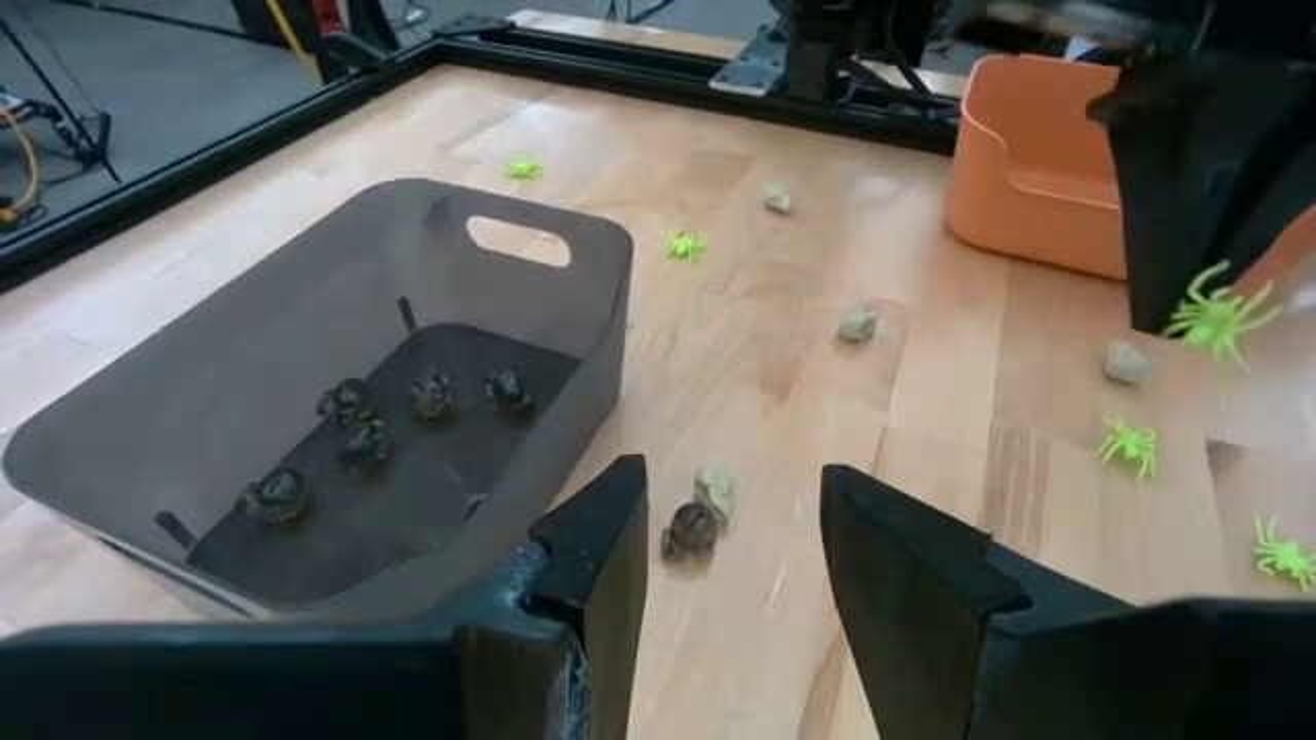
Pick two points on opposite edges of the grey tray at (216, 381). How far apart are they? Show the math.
Real span ≈ 20.0 cm
Opposite edges: (150, 566), (630, 238)
Span in the image = sqrt((630 - 150)^2 + (566 - 238)^2) = 581 px
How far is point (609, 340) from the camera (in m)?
0.28
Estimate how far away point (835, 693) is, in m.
0.23
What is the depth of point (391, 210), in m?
0.32
